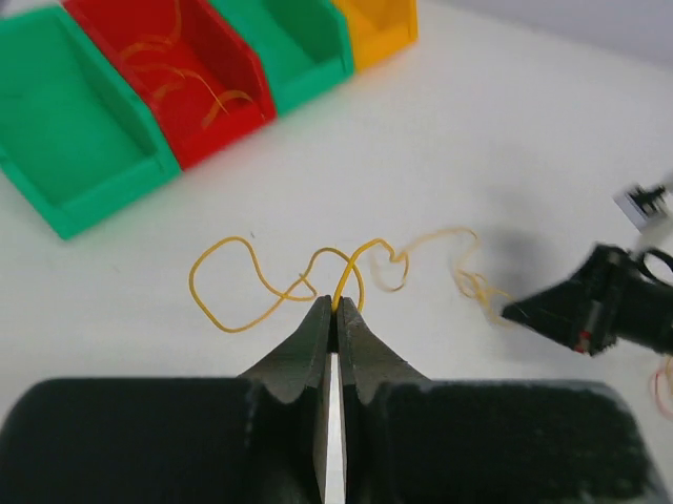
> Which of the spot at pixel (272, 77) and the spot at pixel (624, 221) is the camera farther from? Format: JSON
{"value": "spot at pixel (624, 221)"}
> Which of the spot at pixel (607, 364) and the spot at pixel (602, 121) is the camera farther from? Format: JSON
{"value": "spot at pixel (602, 121)"}
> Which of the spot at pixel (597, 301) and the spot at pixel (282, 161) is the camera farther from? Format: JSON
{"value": "spot at pixel (282, 161)"}
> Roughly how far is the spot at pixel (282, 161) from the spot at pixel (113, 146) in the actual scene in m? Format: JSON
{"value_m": 0.170}
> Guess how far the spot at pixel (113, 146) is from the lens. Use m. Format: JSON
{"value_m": 0.409}
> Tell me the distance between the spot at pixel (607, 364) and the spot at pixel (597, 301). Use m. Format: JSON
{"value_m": 0.161}
